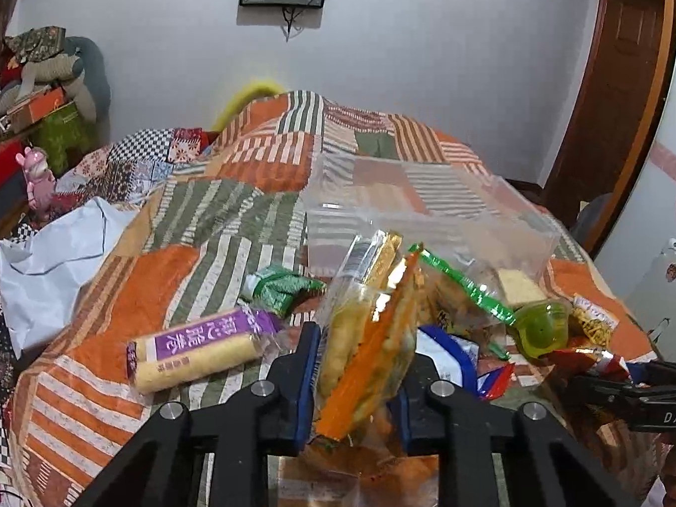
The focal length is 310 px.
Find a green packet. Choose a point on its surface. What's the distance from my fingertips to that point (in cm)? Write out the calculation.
Where the fingertips would meet: at (354, 332), depth ≈ 13.1 cm
Green packet: at (284, 287), depth ≈ 24.5 cm
Forward = object depth - fingertip depth = 24.5 - 13.1 = 11.4 cm
Right of the fingertips ≈ -5.7 cm
Down from the fingertips ≈ -0.6 cm
Total distance = sqrt(forward^2 + right^2 + down^2) = sqrt(11.4^2 + (-5.7)^2 + (-0.6)^2) = 12.8 cm
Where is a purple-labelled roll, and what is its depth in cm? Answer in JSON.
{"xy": [199, 350], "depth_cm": 17.6}
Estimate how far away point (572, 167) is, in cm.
176.7
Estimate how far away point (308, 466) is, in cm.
13.5
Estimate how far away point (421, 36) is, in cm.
131.5
